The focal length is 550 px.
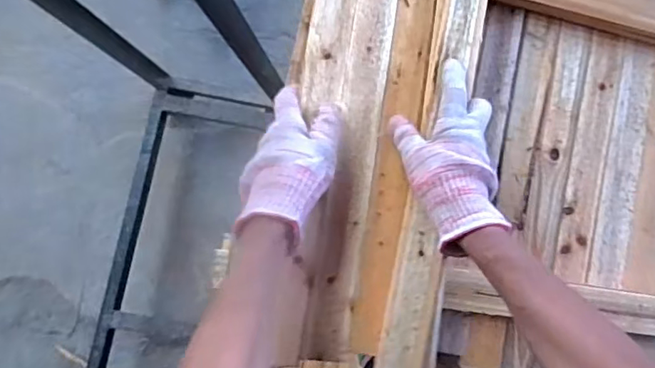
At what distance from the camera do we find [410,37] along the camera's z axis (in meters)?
0.553

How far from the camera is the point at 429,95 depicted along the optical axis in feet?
1.759

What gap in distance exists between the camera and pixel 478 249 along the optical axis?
17.61 inches

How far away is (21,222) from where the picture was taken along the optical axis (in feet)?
6.658

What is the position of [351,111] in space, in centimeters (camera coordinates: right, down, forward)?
(2.6, -7.2, 53.9)

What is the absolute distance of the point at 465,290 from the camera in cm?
56.5

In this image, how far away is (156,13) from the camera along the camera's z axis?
6.375 feet

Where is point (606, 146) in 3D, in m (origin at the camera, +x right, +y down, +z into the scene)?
(0.328, -0.044, 0.603)

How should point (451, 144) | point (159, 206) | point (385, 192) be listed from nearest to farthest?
point (451, 144) < point (385, 192) < point (159, 206)

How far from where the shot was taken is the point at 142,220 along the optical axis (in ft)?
6.025

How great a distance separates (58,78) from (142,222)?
0.573m

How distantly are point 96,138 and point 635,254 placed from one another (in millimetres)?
1783

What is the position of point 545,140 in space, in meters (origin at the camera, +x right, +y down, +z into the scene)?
(0.255, -0.051, 0.607)

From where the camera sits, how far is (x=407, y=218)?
1.702 feet

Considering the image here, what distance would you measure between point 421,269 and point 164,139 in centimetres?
155.2

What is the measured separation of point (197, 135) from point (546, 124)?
1.608 metres

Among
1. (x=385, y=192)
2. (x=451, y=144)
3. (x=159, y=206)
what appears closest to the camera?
(x=451, y=144)

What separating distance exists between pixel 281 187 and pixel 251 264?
0.216 ft

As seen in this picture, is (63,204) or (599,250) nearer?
(599,250)

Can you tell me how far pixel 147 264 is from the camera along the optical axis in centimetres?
188.3

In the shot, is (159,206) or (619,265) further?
(159,206)

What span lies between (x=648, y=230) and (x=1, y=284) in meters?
2.012

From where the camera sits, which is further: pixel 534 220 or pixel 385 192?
pixel 534 220
